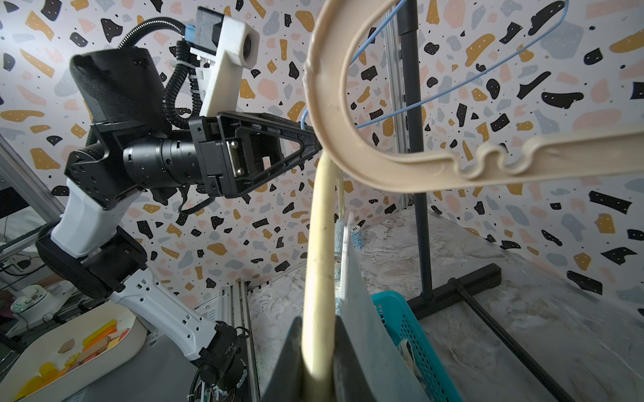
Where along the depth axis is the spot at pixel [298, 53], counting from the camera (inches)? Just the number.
25.8
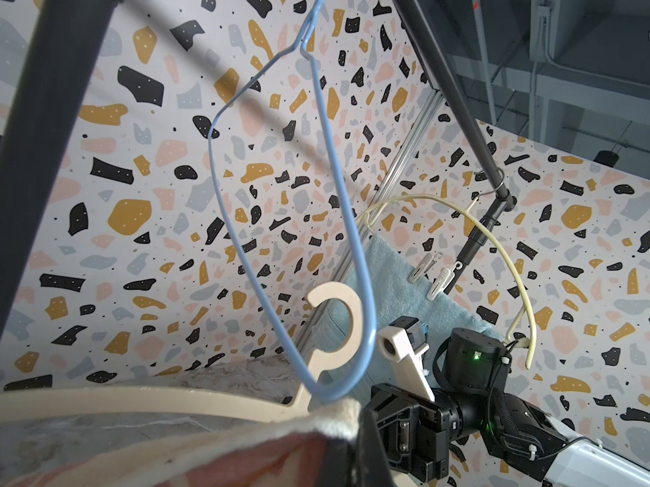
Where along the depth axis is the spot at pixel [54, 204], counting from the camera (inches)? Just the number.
17.4
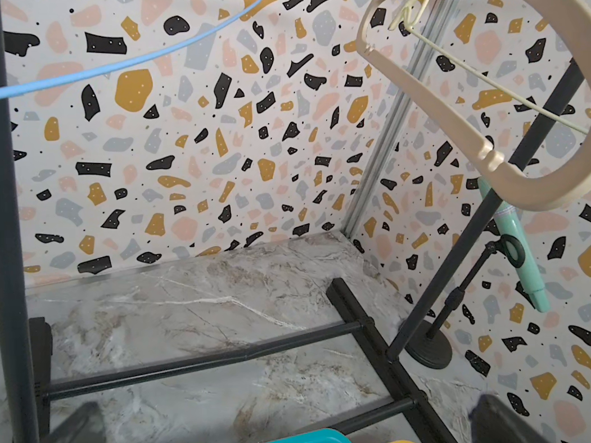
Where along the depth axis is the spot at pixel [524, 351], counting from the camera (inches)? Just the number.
31.8
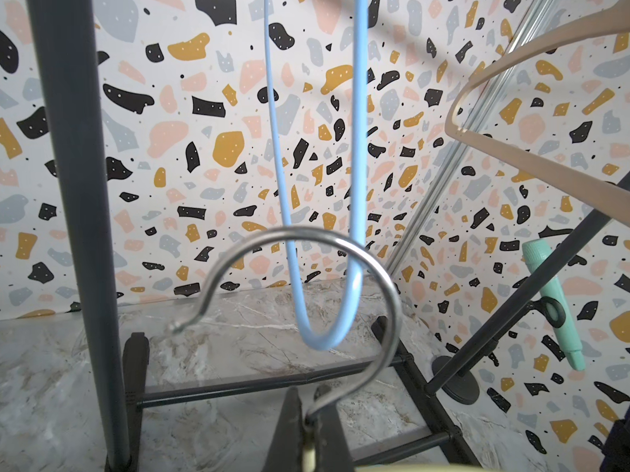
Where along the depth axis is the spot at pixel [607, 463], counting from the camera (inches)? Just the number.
7.5
